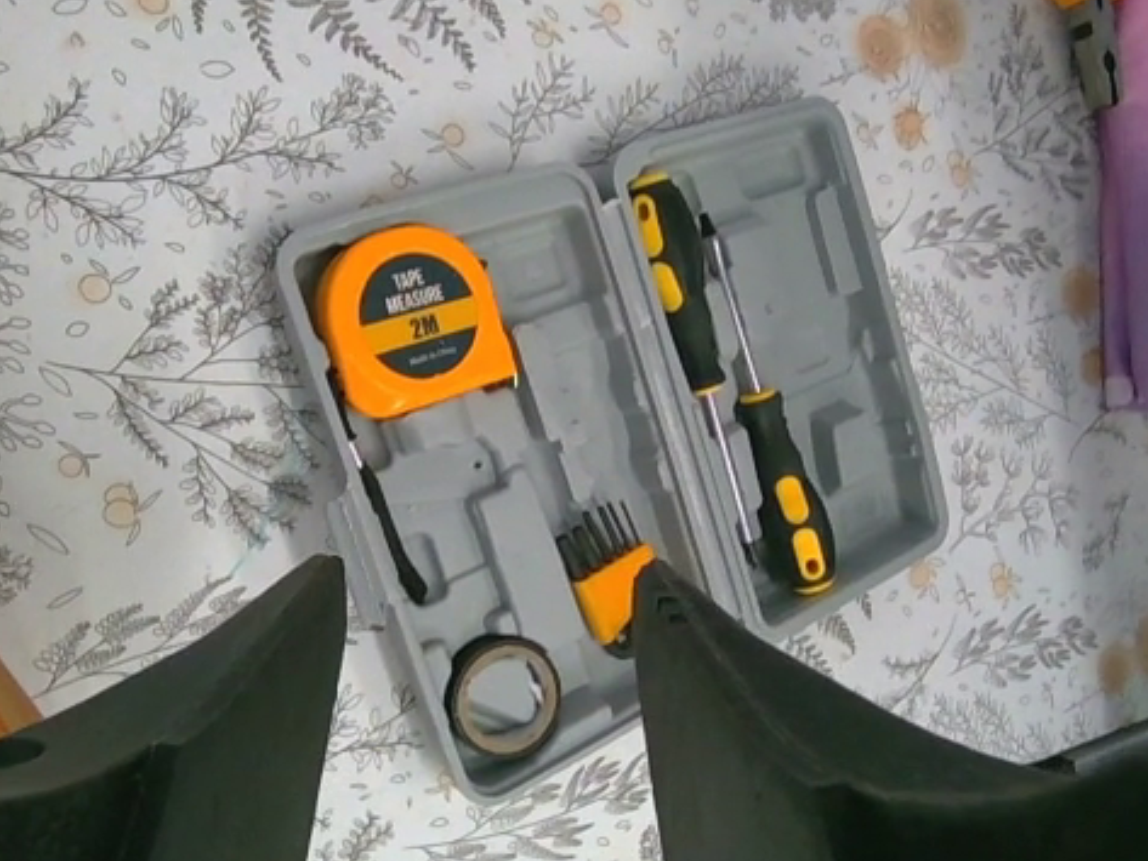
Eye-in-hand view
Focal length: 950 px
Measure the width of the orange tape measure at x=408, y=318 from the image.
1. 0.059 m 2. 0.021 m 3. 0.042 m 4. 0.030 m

1.

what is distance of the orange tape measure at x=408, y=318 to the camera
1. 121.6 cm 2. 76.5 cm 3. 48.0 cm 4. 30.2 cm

4.

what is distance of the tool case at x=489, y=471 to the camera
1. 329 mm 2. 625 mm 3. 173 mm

1.

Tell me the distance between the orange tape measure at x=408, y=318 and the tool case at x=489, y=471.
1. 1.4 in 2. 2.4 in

2.

